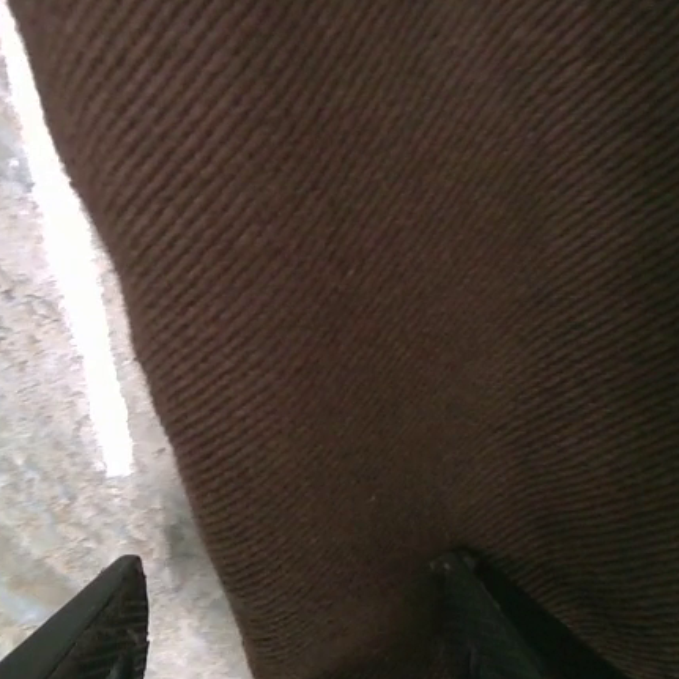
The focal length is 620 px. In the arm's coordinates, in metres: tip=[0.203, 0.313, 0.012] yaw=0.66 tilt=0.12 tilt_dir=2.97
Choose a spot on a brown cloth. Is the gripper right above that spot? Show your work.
Brown cloth: at (441, 237)
Where the gripper would land: (297, 588)
Offset right in the picture ≈ 0.017 m
Offset up in the picture ≈ 0.054 m
Picture right, in the arm's axes = (cos(yaw), sin(yaw)) = (cos(0.66), sin(0.66)) = (0.790, 0.613)
Picture up, in the arm's axes = (-sin(yaw), cos(yaw)) = (-0.613, 0.790)
Move = offset right × picture right + offset up × picture up = 0.017 × (0.790, 0.613) + 0.054 × (-0.613, 0.790) = (-0.020, 0.053) m
Target = tip + move = (0.203, 0.313) + (-0.020, 0.053) = (0.183, 0.366) m
Distance to move = √((-0.020)² + 0.053²) = 0.057 m
Lined up (within 0.02 m)? 0.057 ≥ 0.02, so no
